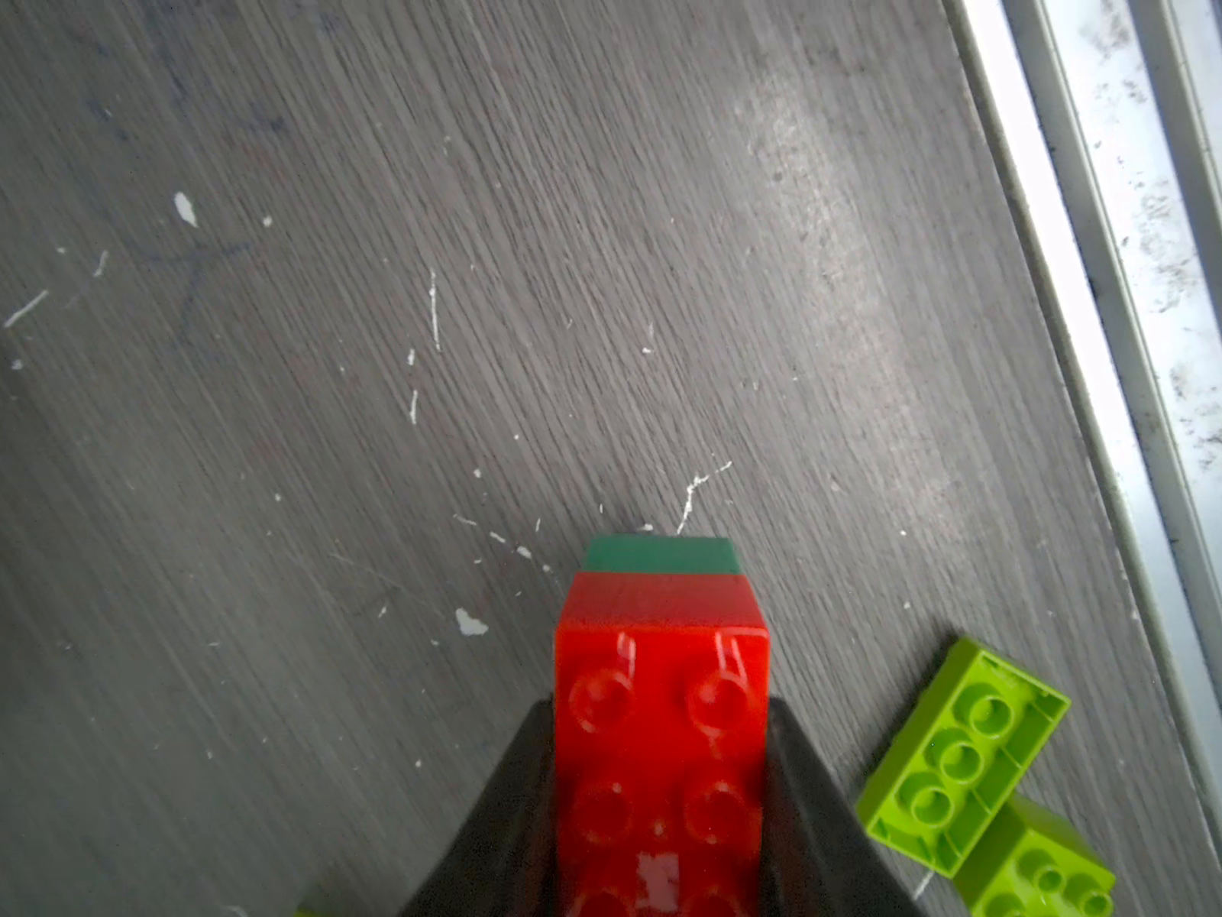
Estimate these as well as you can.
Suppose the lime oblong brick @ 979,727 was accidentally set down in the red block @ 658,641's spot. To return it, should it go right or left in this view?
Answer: Right
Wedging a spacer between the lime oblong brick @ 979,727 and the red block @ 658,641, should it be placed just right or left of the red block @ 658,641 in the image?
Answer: Right
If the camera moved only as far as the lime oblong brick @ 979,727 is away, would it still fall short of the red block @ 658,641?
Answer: No
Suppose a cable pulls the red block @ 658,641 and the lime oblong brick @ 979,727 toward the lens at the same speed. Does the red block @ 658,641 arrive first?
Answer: Yes
